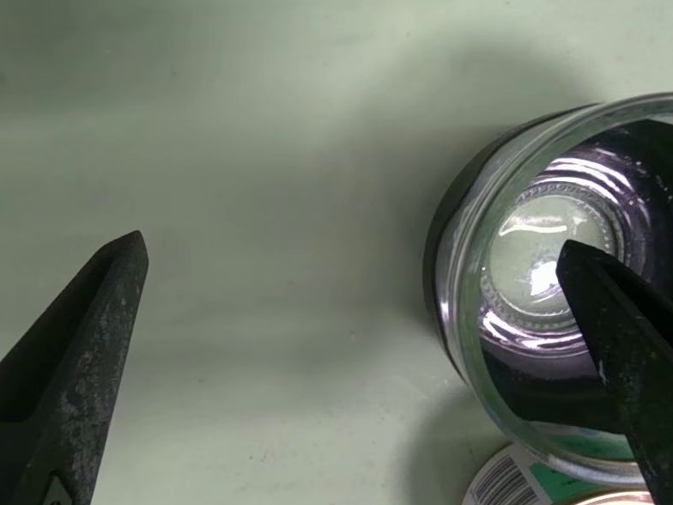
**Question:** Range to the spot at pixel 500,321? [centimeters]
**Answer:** I'd estimate 15.8 centimeters.

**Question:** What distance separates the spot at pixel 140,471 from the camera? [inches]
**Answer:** It's roughly 6.3 inches from the lens.

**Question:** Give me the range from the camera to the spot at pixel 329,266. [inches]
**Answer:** Roughly 6.0 inches from the viewpoint.

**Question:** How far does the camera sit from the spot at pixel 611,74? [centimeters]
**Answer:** Roughly 15.0 centimeters from the viewpoint.

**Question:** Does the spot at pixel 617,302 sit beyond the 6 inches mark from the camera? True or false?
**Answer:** false

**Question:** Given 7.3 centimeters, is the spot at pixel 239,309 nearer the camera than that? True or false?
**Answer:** false

